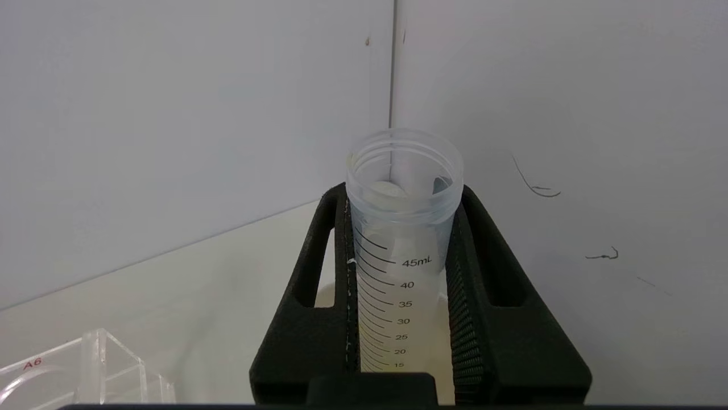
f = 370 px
Using depth, how far is the spot at x=596, y=217 from the spot at x=509, y=295? Report lengths in inches. Just the number.
Answer:
3.4
Given the spot at x=202, y=293 and the spot at x=331, y=178, return the one closer to the camera.
Answer:
spot at x=202, y=293
Which is nearest the camera out of the spot at x=119, y=337 and the spot at x=596, y=217?
Answer:
spot at x=596, y=217
Between the spot at x=331, y=178 and the spot at x=183, y=359, what's the distance? Report lengths in inches. Just the number.
Answer:
6.4
What's the camera's distance to the spot at x=509, y=295? Report lengths in inches. Just the number.
Answer:
3.6
Say the depth of the spot at x=183, y=359. Report lengths in inches. Just the number.
Answer:
8.8
